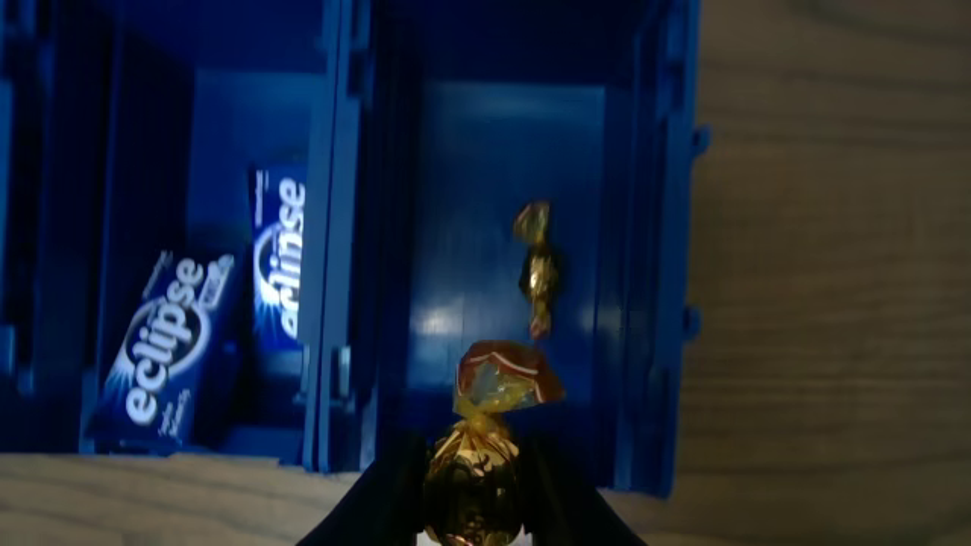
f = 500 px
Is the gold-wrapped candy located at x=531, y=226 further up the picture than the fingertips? yes
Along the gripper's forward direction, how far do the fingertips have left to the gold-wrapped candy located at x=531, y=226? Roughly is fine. 5 inches
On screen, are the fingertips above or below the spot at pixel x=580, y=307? below
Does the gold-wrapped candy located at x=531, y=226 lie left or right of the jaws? right
